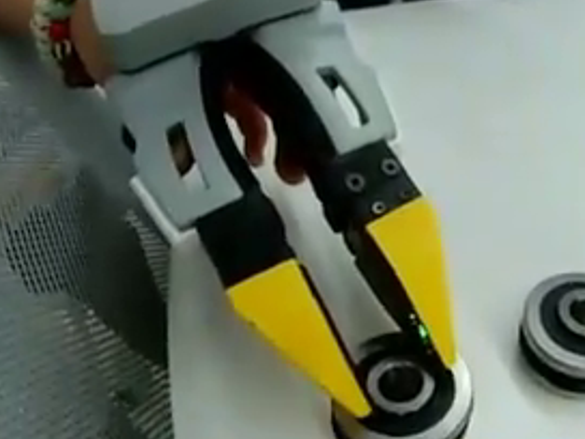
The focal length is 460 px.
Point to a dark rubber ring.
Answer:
(579, 358)

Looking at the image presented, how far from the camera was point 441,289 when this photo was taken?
0.118m

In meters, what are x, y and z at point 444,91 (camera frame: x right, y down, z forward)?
(0.105, -0.093, 0.304)

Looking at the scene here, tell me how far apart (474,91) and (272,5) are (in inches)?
8.33

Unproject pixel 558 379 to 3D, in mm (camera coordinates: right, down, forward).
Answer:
(79, 50, 115)

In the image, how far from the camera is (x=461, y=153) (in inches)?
9.26

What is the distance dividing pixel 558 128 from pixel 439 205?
4.32 inches

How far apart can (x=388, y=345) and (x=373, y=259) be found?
0.090ft

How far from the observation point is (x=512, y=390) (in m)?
0.126

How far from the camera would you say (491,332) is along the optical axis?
0.145 metres

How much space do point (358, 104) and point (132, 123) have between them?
7.0 centimetres

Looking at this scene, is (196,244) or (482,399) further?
(196,244)

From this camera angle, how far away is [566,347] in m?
0.113

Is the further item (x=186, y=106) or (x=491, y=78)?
(x=491, y=78)

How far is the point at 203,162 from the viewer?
0.129m

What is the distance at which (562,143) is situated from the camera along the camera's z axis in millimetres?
227

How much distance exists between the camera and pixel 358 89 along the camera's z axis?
0.137m

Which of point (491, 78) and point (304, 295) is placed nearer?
point (304, 295)
